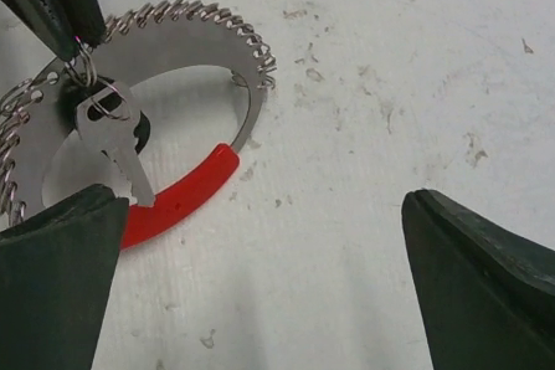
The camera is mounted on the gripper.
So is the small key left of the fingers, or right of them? Left
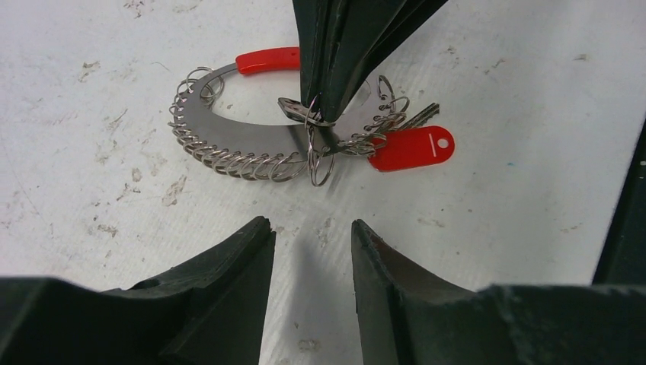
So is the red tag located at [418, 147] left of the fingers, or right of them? Right
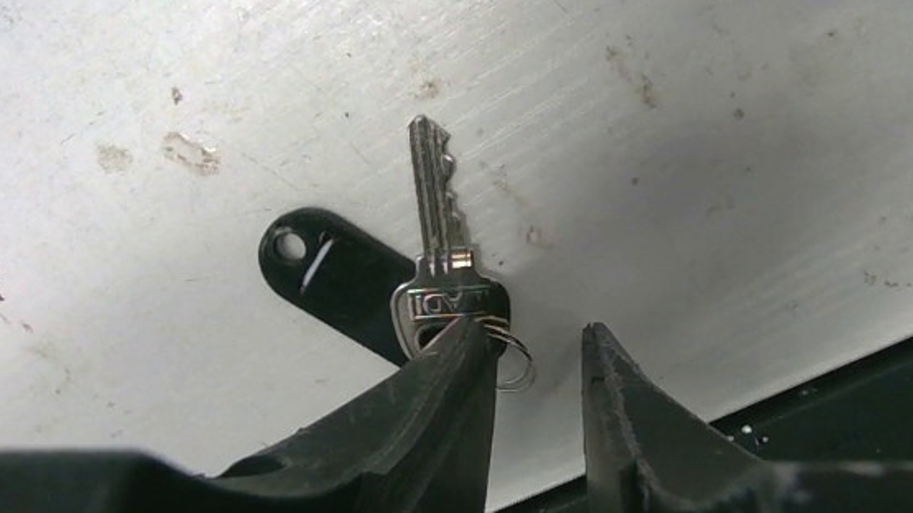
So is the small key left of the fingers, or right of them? Left
